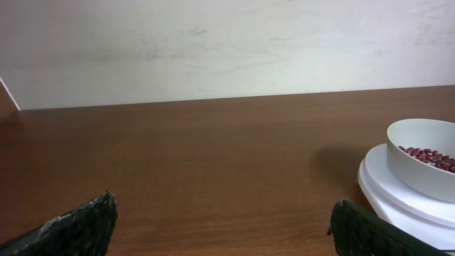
the scale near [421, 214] left/right of gripper: right
forward reach from the fingertips to the bowl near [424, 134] (centimeters): 20.8
Tool tip up/down in camera frame to the scale: down
required lateral move for the bowl: right
distance from camera to the scale (centimeters): 24.6
